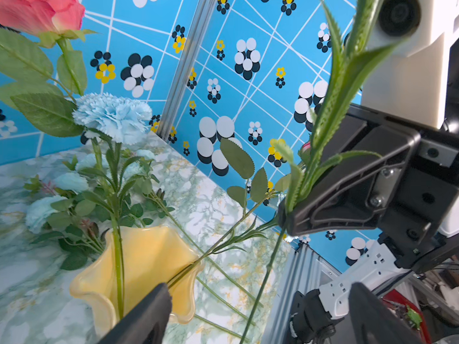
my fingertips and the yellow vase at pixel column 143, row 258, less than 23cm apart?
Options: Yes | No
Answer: No
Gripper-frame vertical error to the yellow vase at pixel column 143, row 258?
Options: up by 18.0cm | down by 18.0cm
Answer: down by 18.0cm
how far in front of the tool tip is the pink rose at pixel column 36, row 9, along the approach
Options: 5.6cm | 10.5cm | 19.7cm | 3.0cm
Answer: 19.7cm
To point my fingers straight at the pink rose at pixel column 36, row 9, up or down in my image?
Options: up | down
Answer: up
